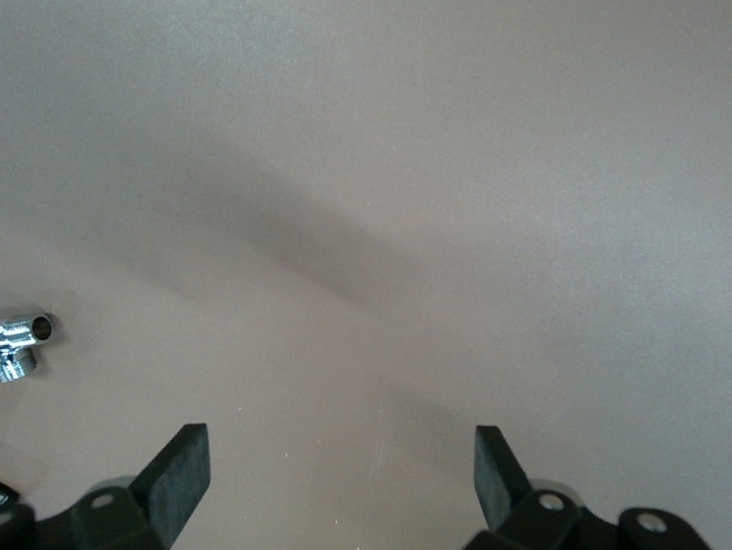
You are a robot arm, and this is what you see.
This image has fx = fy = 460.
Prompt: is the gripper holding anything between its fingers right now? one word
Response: No

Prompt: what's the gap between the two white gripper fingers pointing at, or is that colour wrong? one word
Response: Black

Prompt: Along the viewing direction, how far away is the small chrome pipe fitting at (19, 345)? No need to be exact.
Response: roughly 10 in

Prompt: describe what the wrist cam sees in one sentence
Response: Two black gripper fingers reach in from the bottom over a mostly bare, smooth grey-beige surface, with a shiny metal fitting partly cut off at the left edge.

